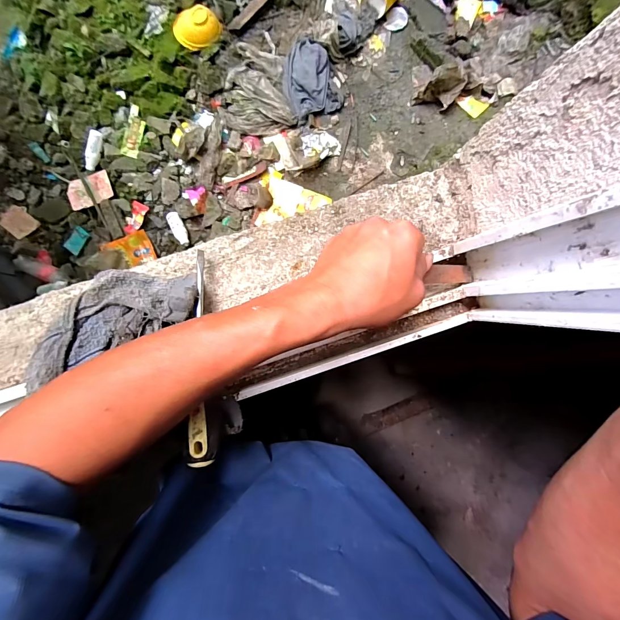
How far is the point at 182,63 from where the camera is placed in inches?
48.39

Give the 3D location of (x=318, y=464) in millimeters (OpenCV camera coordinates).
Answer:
(10, 175, 371)

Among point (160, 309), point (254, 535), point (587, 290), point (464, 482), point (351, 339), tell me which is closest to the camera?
point (587, 290)

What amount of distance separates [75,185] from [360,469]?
4.687 feet

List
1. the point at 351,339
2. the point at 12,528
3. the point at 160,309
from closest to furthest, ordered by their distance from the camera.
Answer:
1. the point at 12,528
2. the point at 160,309
3. the point at 351,339

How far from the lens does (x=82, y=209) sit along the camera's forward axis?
4.045 ft

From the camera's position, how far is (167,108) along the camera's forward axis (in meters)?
1.226

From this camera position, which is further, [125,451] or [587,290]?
[587,290]

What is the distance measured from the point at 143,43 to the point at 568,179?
160.0 cm

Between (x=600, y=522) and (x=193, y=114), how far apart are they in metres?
1.507

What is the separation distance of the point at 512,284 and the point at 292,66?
1.317 m

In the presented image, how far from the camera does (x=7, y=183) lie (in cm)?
127.0

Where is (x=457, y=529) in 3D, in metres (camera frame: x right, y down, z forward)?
(0.618, 0.921, 1.371)

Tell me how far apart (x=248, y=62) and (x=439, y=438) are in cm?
168.1

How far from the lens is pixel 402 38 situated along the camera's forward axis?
1278mm

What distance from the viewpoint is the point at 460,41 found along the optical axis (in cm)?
124.4

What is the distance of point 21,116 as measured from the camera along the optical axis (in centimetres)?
124.6

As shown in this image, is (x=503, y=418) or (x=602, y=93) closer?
(x=602, y=93)

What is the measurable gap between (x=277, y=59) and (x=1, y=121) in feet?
3.584

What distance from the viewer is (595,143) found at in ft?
0.661

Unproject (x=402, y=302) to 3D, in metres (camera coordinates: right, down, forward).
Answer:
(0.069, -0.005, 0.245)

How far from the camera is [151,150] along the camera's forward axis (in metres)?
1.227

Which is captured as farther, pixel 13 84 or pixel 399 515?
pixel 13 84
